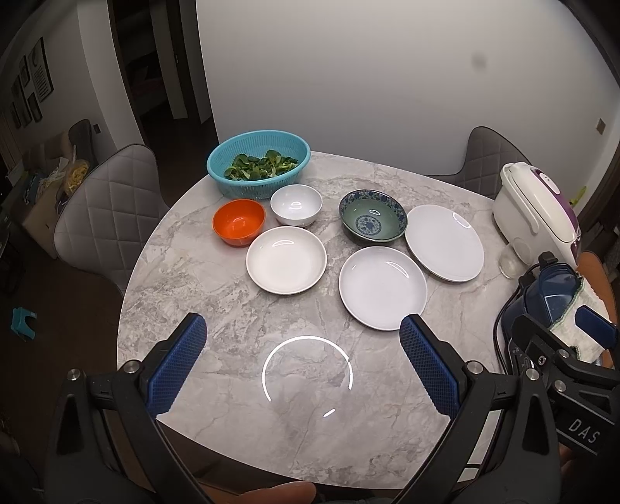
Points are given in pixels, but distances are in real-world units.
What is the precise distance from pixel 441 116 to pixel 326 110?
1.707 feet

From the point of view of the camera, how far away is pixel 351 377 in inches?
14.73

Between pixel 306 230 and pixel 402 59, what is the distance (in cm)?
77.3

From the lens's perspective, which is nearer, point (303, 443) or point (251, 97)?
point (303, 443)

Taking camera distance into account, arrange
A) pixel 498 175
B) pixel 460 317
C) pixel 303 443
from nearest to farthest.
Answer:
1. pixel 303 443
2. pixel 460 317
3. pixel 498 175

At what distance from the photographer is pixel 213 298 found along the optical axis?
0.471m

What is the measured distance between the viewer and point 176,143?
7.867 feet

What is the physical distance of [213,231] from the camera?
572 mm

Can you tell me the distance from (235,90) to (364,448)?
4.552 ft

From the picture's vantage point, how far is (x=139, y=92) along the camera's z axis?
7.899 ft

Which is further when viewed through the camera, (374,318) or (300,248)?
(300,248)

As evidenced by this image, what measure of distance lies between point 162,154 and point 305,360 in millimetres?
2812

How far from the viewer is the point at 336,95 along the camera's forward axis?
2.879ft

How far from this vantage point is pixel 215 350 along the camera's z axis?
1.336ft

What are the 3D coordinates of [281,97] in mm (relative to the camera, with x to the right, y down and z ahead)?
(-101, -715, 953)

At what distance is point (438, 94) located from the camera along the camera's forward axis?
2.300 ft

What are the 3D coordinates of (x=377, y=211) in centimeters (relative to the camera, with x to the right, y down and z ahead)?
(18.0, -9.4, 55.7)

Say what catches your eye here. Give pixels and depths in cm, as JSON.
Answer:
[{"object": "round marble table", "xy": [217, 295], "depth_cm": 47.4}, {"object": "small white plate", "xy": [286, 260], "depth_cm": 52.4}, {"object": "orange bowl", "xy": [238, 222], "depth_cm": 56.5}, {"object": "mid-size white plate", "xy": [383, 287], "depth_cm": 47.1}, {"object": "large flat white plate", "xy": [445, 242], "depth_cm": 51.8}, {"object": "green-and-blue patterned bowl", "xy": [373, 222], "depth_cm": 55.3}]
